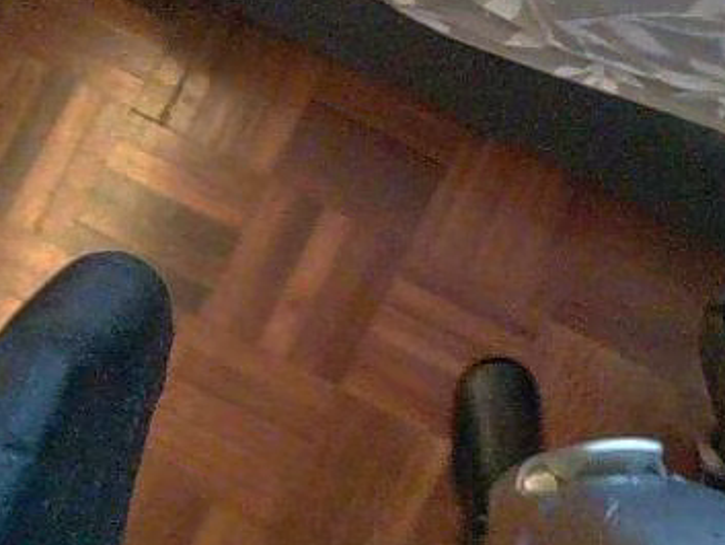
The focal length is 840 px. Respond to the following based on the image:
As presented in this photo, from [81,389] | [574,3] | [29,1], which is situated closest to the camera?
[81,389]

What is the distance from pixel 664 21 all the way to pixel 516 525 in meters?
0.227

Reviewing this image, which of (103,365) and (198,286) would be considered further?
(198,286)

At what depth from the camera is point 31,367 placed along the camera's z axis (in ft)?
0.230

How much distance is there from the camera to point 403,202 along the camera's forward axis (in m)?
0.679

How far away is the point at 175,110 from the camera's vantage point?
2.201 feet

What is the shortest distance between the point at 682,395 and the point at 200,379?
39.6 cm

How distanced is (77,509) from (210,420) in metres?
0.613

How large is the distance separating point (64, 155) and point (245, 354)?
0.216m

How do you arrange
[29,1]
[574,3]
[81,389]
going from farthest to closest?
[29,1] > [574,3] > [81,389]

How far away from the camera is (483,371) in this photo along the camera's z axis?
66.1 centimetres

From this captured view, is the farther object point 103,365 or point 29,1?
point 29,1

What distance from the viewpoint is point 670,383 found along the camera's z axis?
2.231ft

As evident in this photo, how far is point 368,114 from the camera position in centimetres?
67.8

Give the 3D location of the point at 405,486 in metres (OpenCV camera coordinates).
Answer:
(0.033, 0.172, 0.671)

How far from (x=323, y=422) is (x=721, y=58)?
42.4 cm

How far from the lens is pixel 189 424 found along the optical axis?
66.8 cm

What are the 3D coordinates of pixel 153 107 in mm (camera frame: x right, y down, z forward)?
(-171, -133, 670)

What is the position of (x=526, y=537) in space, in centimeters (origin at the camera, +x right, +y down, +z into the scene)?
(6.8, 11.0, 34.4)

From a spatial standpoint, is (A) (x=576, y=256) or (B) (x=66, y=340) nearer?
(B) (x=66, y=340)

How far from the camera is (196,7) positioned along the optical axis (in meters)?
0.671

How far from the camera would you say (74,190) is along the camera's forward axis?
666 mm

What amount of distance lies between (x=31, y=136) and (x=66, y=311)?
2.099 feet
